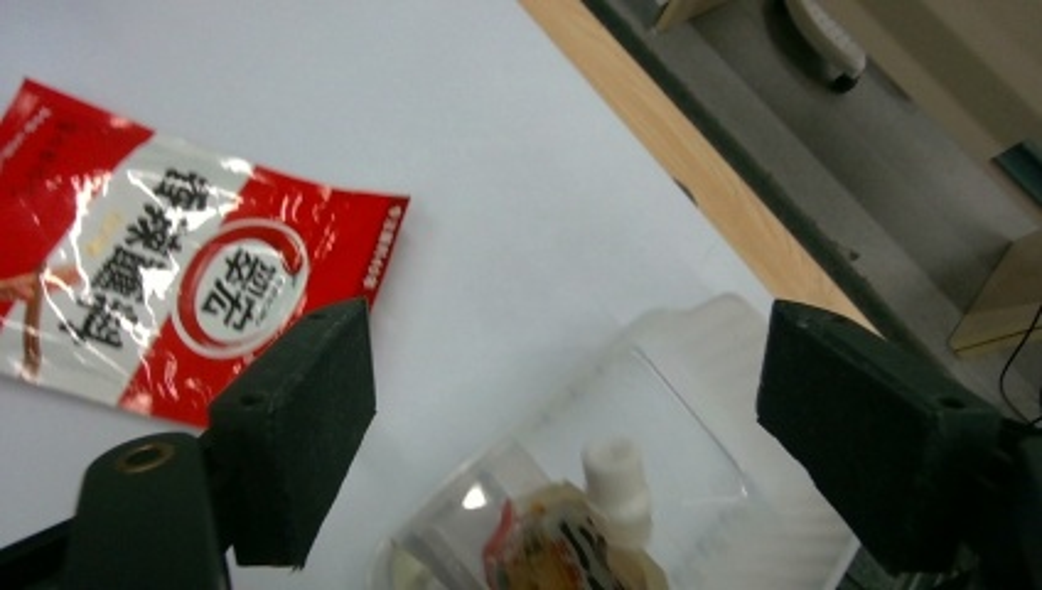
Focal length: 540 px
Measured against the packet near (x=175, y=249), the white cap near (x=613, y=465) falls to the right in the image.
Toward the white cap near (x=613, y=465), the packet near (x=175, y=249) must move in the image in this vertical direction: down.
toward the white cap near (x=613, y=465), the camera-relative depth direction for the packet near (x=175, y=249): closer
